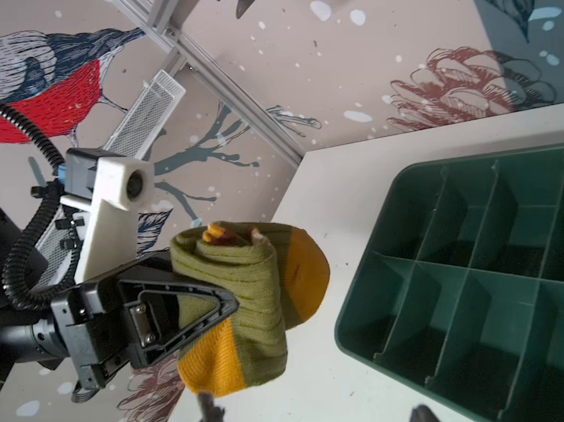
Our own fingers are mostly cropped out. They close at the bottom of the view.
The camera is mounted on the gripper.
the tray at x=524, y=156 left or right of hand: Right.
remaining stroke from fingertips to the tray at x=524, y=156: 251mm.
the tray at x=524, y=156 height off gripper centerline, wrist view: Up 15mm.
